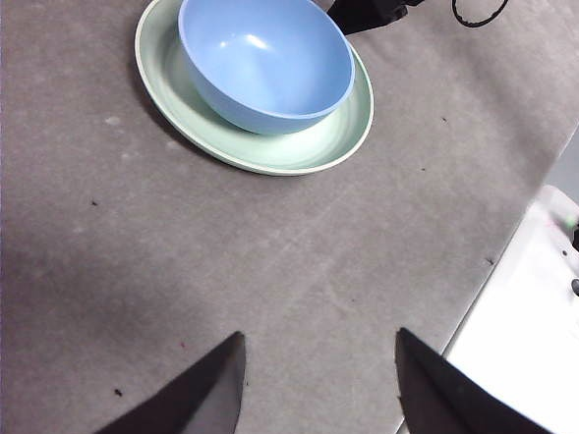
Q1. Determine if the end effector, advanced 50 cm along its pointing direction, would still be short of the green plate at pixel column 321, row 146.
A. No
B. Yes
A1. A

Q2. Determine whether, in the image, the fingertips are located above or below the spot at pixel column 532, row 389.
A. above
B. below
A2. A

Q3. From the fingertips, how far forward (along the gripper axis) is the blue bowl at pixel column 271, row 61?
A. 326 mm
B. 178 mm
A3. A

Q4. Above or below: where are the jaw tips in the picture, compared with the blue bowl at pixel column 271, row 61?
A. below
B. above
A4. A

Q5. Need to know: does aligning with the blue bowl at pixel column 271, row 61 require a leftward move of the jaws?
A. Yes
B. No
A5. A

